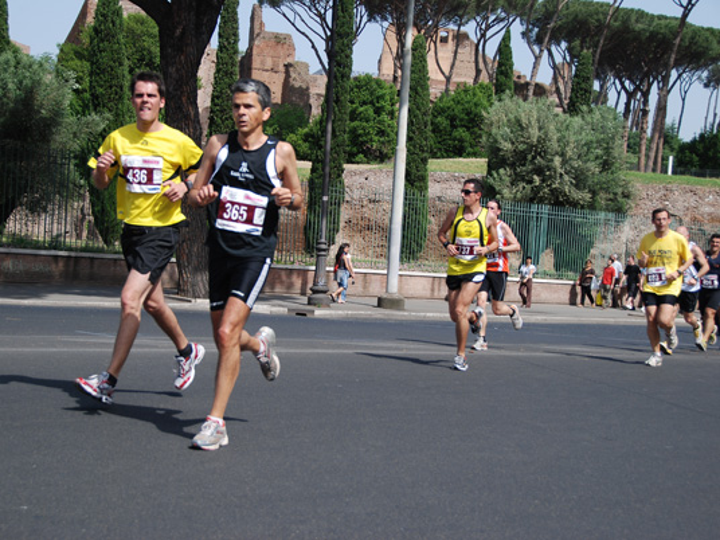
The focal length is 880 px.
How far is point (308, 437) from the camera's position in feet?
16.3

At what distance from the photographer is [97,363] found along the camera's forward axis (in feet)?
23.1

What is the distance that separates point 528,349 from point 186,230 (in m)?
8.02

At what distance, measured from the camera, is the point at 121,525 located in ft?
10.7

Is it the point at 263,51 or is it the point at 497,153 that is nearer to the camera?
the point at 497,153

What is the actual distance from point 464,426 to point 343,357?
10.6ft

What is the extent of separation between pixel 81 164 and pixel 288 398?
14.9 m

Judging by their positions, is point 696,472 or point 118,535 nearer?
point 118,535

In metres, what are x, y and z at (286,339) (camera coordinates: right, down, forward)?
(-0.89, 0.84, 10.65)

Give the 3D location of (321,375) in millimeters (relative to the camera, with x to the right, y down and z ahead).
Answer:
(-319, 879, 7348)

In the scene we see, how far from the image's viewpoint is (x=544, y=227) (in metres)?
26.9

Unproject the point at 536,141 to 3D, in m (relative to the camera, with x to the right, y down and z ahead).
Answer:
(7.13, -5.18, 35.68)

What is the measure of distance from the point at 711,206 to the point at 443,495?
1712 inches

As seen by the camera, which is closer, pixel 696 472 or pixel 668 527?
pixel 668 527

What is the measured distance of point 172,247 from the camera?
18.5 ft

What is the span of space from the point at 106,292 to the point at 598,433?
1401 centimetres

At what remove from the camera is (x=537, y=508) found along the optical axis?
4.01 m

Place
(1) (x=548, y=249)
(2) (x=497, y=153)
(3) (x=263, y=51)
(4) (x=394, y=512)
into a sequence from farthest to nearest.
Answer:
(3) (x=263, y=51), (2) (x=497, y=153), (1) (x=548, y=249), (4) (x=394, y=512)

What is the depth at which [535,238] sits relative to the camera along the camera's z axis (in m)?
26.8

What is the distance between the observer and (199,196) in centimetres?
477

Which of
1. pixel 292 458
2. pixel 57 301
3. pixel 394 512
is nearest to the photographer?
pixel 394 512

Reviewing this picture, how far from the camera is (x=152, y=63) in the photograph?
53.6 m

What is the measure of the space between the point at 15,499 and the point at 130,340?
77.7 inches
